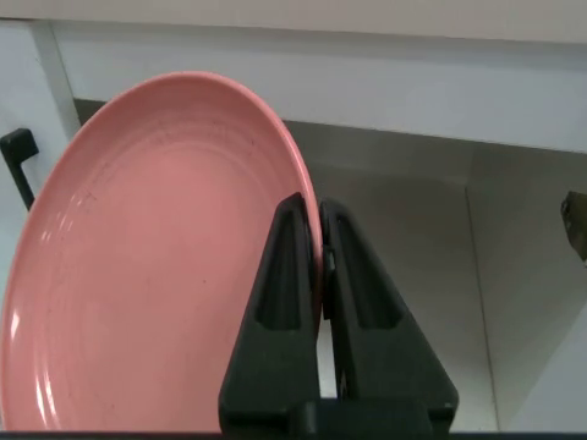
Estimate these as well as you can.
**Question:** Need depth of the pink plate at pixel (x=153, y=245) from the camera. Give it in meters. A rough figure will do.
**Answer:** 0.17 m

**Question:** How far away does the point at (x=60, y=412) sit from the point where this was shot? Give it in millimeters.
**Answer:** 165 mm

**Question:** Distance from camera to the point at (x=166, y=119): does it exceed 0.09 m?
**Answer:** yep

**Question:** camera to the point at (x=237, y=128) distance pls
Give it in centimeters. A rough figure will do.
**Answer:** 15 cm

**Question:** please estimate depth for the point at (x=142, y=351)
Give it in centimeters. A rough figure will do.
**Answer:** 16 cm

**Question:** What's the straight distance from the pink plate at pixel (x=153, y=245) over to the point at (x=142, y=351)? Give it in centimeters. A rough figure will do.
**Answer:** 4 cm

